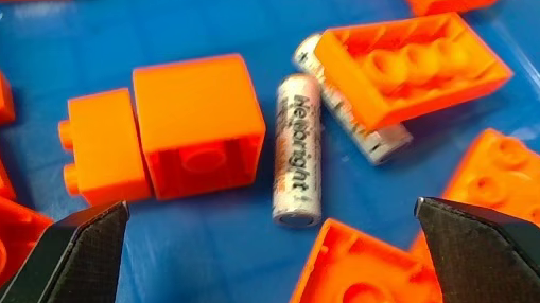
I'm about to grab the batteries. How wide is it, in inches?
0.6

